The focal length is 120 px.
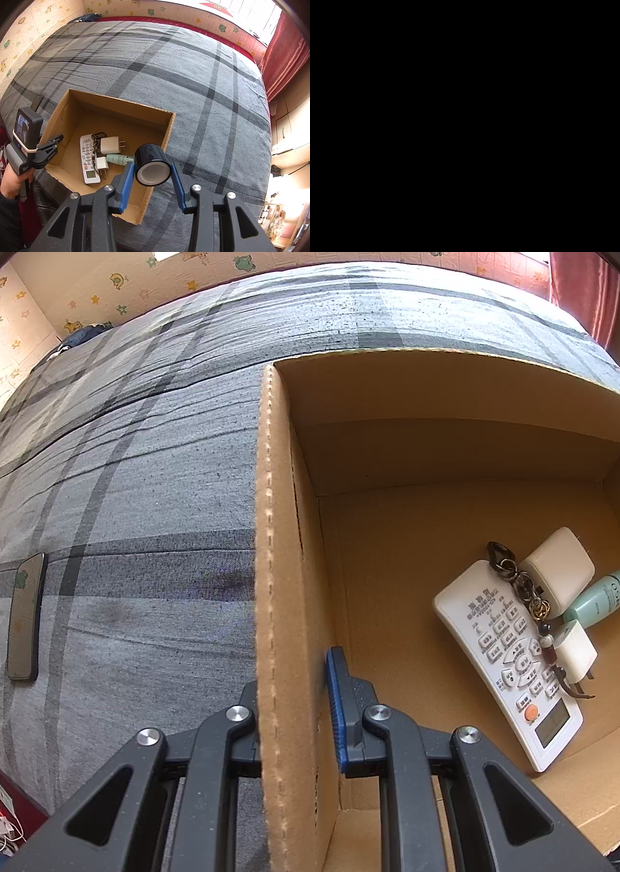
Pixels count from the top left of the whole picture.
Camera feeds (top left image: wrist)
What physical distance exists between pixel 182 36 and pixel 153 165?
0.757 metres

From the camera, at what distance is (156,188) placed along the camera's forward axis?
0.283 m

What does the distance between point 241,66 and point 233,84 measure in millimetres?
234

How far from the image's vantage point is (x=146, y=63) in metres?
0.432

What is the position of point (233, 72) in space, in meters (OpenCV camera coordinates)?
(0.418, -0.321, 0.452)

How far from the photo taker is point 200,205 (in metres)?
0.056

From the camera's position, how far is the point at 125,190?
7.6 cm

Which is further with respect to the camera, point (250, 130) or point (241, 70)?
point (241, 70)

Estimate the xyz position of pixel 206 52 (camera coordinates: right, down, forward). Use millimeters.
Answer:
(285, -438, 482)

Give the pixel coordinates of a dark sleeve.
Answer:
(9, 219)

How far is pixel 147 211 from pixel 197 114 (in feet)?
1.052

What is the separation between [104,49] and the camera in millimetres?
486

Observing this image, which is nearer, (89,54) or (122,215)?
(122,215)

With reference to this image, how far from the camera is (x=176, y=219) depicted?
251 millimetres

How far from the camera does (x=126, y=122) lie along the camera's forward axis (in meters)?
0.337

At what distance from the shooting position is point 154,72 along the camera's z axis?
1.354ft

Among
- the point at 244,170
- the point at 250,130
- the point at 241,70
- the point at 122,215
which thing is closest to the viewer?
the point at 122,215

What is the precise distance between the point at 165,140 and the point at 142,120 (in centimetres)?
9.5
